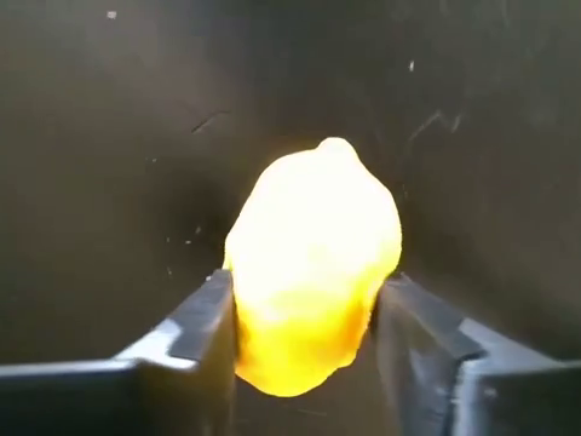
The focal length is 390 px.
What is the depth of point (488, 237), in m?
0.14
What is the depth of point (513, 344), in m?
0.06
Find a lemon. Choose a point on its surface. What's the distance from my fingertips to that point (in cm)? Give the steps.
Where the fingertips would meet: at (314, 284), depth ~ 10.9 cm
Lemon: at (312, 241), depth ~ 9.7 cm
Forward = object depth - fingertip depth = 9.7 - 10.9 = -1.2 cm
Right of the fingertips ~ -0.2 cm
Down from the fingertips ~ -1.3 cm
Distance = sqrt(forward**2 + right**2 + down**2) = sqrt((-1.2)**2 + (-0.2)**2 + (-1.3)**2) = 1.8 cm
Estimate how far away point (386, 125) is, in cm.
13.7
